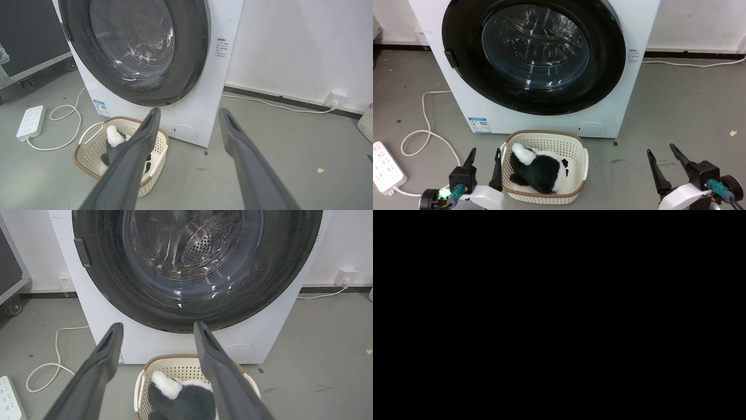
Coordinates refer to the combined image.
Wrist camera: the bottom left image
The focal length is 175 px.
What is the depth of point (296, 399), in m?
0.567
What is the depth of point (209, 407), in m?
0.449
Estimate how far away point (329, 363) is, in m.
0.662
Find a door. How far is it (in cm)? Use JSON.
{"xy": [294, 264], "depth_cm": 36.2}
